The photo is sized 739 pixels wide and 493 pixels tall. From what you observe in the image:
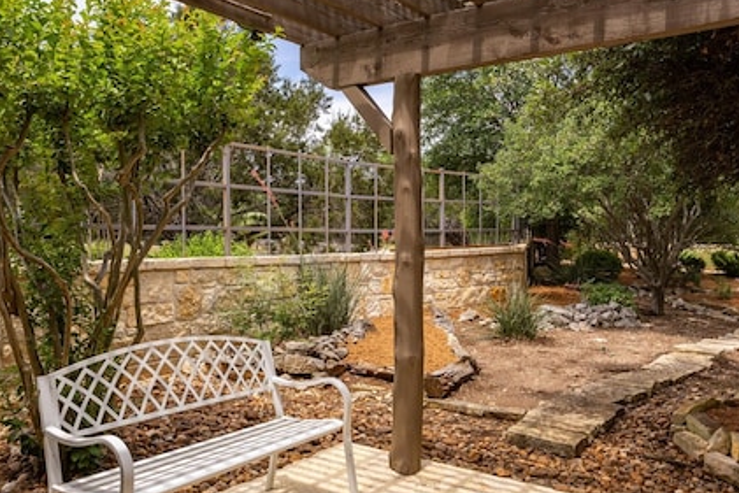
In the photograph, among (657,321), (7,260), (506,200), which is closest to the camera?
(7,260)

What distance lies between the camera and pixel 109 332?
3.22m

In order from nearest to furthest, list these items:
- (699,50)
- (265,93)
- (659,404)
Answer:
(699,50)
(659,404)
(265,93)

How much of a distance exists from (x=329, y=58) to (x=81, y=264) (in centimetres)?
176

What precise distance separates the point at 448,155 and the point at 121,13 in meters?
13.4

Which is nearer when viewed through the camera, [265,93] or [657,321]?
[657,321]

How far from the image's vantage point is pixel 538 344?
7091 millimetres

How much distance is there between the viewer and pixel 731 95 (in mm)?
3805

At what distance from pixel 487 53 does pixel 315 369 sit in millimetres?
3116

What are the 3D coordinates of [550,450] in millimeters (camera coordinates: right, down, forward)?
(1066, 1202, 3714)

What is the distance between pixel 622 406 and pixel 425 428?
151cm

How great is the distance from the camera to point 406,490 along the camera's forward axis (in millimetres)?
3113

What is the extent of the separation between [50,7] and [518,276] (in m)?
9.33

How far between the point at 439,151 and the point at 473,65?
1302cm

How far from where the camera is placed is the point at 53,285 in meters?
3.05

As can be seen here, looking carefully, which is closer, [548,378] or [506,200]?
[548,378]

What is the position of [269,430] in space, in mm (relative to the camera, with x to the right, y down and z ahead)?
(-458, 842, 2844)

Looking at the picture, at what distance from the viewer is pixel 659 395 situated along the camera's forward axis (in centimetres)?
496

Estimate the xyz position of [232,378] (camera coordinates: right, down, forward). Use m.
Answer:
(-1.15, 1.10, 5.20)

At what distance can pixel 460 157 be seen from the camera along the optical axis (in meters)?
15.7

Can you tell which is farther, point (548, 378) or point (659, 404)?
point (548, 378)

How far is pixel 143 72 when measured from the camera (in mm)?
2946

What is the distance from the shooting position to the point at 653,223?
985cm
